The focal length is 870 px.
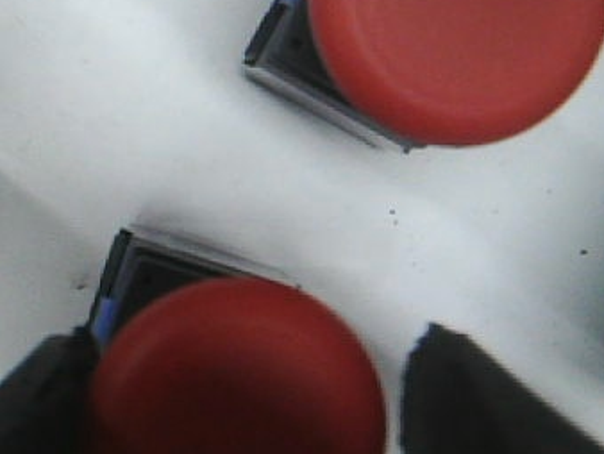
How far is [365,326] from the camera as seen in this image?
7.39 inches

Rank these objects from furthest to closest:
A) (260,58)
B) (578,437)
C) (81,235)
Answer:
(81,235) → (260,58) → (578,437)

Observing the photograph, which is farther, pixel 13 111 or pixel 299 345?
pixel 13 111

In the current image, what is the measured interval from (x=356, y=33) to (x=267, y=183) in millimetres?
77

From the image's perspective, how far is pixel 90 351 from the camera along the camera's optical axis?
116 mm

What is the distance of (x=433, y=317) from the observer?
0.622 feet

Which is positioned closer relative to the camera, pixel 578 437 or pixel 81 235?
pixel 578 437

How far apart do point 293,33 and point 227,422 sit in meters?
0.066

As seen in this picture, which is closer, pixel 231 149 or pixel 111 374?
pixel 111 374

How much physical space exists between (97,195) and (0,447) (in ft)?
0.312

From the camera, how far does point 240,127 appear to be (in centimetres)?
18.0

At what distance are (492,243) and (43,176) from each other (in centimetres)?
9.5

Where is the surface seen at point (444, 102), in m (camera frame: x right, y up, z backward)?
(0.018, 0.015, -0.109)

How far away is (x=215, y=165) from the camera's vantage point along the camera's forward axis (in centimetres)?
17.9

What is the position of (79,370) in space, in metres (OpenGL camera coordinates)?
(-0.028, -0.018, -0.111)

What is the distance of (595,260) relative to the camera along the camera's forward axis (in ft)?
0.636

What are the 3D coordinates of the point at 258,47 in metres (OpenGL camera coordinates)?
(-0.008, 0.033, -0.157)

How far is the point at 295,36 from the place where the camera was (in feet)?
0.463

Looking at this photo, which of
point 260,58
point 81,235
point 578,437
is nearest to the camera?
point 578,437

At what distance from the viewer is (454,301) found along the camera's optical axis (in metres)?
0.190

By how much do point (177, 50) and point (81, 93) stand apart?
2.1cm

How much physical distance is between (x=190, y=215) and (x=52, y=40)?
4.5 centimetres

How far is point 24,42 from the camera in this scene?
0.172m
